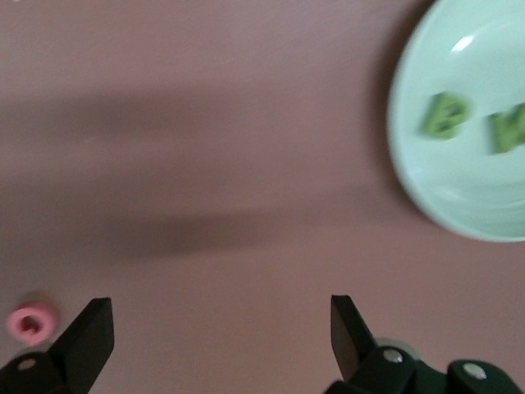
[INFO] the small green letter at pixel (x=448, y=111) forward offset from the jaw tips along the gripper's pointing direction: 10 centimeters.
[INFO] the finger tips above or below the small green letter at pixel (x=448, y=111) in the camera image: Below.
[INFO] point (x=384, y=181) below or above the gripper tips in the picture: Above.
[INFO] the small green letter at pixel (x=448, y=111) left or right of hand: Right.
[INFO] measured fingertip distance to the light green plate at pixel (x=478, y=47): 23 centimeters.
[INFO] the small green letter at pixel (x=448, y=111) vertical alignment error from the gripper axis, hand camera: 9 centimeters up.
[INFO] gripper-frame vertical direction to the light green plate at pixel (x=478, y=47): Up.
